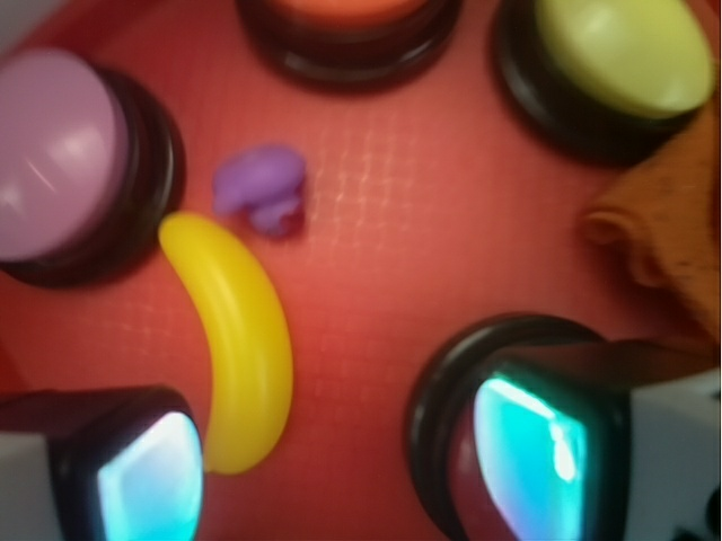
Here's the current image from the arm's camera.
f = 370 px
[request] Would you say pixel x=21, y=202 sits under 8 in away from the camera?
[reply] yes
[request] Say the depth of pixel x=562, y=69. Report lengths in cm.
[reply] ~11.1 cm
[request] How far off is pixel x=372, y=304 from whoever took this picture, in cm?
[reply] ~13.1 cm
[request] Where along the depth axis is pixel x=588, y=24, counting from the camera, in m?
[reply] ~0.104 m
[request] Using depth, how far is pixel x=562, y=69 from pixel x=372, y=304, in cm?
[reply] ~9.7 cm
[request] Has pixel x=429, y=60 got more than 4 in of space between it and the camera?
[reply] yes
